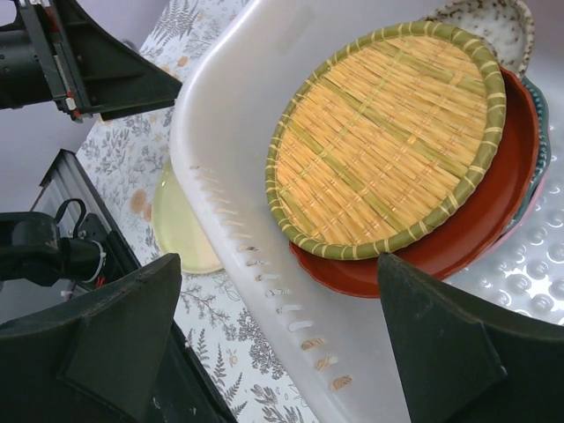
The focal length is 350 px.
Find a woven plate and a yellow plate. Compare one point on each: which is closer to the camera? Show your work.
Woven plate: at (386, 138), depth: about 24.1 cm
Yellow plate: at (179, 233), depth: about 46.0 cm
Depths: 24.1 < 46.0
Closer to the camera: woven plate
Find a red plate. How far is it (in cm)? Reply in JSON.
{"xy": [445, 251], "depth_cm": 19.2}
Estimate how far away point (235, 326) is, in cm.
38.1
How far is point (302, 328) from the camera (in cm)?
18.5
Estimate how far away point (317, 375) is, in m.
0.17
